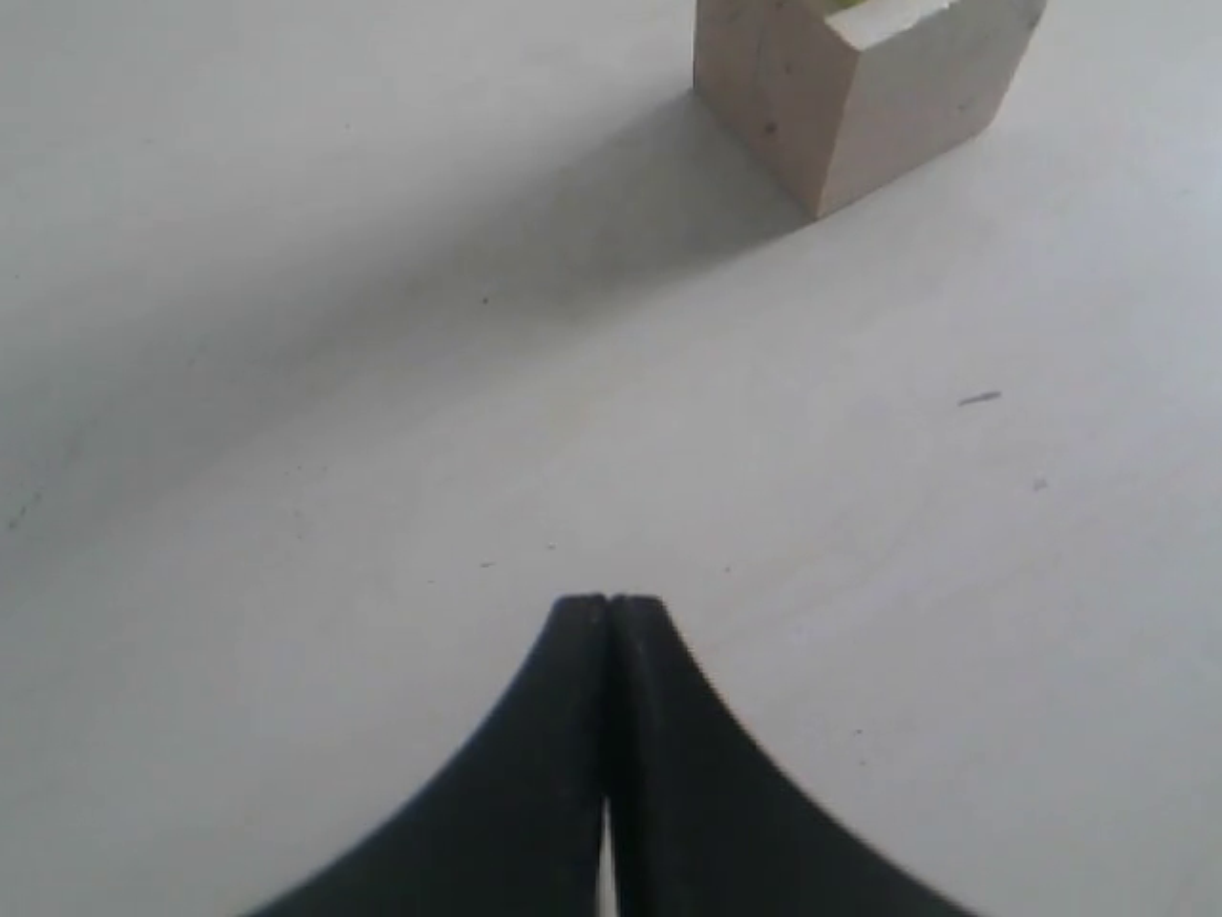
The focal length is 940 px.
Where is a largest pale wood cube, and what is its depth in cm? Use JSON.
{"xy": [850, 96], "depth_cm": 27.9}
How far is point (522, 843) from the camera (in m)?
0.066
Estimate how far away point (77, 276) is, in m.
0.336
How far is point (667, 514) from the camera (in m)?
0.287
